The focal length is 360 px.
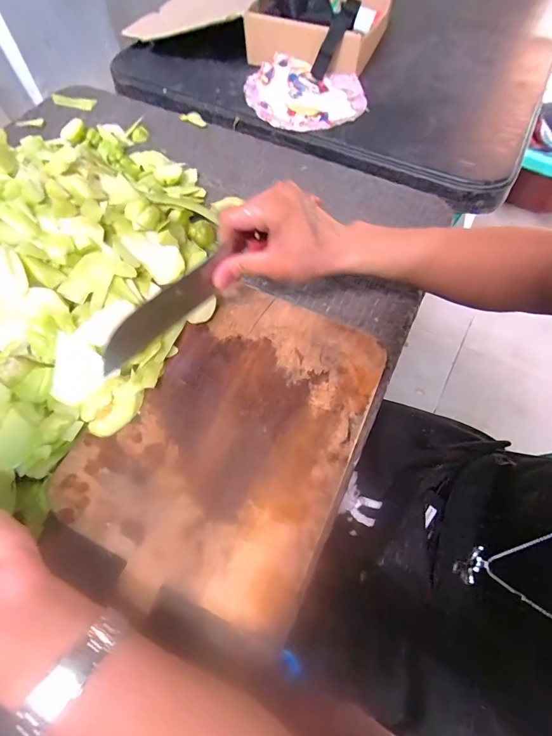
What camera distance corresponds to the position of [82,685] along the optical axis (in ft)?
0.697

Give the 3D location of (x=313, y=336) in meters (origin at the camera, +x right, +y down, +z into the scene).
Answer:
(0.040, -0.034, 0.390)

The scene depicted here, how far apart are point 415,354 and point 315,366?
101.1cm

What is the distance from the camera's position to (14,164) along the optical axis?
42.0cm

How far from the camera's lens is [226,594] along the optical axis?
283 mm

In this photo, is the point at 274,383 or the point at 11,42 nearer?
the point at 274,383

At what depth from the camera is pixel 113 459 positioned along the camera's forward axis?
331 mm

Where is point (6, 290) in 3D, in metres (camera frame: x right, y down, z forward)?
(-0.258, -0.074, 0.346)

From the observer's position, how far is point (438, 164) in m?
0.533

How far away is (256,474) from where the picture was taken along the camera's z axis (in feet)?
1.069

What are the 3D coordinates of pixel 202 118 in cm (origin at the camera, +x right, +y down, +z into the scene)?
(-12.7, -43.2, 62.7)

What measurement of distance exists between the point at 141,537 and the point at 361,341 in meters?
0.281

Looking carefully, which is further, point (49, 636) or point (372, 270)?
point (372, 270)

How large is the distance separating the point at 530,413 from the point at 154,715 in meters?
1.380

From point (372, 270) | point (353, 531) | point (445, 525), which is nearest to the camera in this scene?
point (372, 270)

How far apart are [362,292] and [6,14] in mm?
1535

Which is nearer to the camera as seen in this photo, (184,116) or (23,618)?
(23,618)

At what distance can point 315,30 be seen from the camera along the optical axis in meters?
0.597

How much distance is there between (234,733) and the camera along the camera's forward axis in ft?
0.728

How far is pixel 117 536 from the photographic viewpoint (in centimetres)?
30.2

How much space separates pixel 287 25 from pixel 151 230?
47.0 cm

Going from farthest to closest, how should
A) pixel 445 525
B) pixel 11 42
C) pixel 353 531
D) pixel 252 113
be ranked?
pixel 11 42 → pixel 252 113 → pixel 353 531 → pixel 445 525

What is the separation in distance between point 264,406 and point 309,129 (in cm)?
48.7
